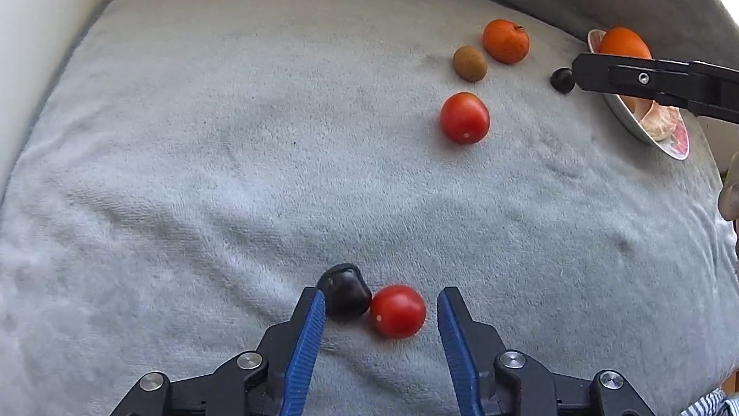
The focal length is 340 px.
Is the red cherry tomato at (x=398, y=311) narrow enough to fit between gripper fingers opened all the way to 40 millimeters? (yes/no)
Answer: yes
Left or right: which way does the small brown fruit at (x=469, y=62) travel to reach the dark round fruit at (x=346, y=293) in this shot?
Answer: left
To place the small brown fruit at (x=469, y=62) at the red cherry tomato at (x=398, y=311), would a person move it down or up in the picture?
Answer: down
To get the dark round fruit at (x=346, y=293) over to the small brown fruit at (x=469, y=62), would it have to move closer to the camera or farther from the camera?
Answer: farther
